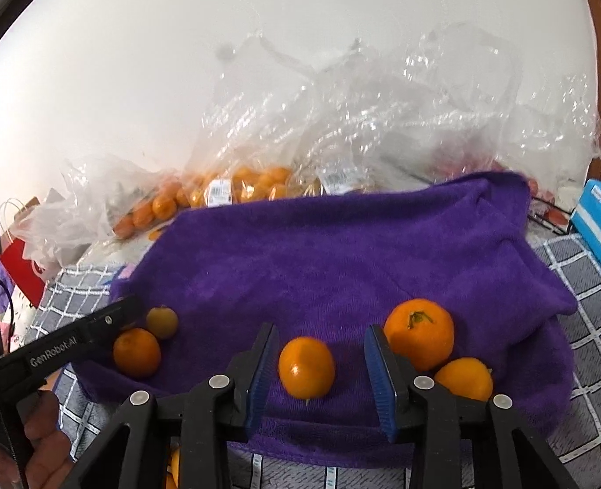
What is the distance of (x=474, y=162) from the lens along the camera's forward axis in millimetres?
228

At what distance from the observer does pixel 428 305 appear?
0.131 meters

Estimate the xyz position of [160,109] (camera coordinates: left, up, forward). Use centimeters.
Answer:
(24.5, 23.6, 38.1)

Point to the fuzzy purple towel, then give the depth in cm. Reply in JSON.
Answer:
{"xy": [338, 253], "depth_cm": 23.3}

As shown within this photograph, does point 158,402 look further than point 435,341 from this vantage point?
No

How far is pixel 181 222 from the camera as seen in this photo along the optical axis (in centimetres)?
28.5

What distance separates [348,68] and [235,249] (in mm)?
263

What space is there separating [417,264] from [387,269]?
2.6cm

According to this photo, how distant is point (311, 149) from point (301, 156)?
0.125 ft

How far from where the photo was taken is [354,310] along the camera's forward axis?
0.183 m

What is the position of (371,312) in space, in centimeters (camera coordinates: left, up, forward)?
(-4.9, -4.7, 17.8)

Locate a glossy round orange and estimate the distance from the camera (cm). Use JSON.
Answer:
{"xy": [306, 373], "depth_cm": 12.7}

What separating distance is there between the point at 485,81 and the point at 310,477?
29.6cm

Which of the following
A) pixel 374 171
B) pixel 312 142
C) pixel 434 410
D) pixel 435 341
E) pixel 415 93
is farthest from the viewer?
pixel 312 142

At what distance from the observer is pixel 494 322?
0.128m

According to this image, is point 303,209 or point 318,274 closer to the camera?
point 318,274

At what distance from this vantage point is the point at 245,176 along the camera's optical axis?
1.080 feet

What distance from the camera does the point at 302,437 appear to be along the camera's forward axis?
0.098 meters

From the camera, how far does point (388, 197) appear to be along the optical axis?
0.786 feet
